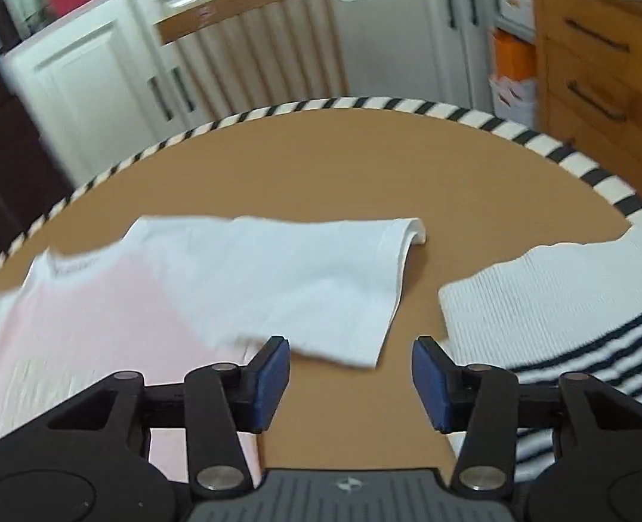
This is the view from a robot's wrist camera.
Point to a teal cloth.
Not visible.
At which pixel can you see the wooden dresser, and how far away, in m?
<595, 75>, 0.694 m
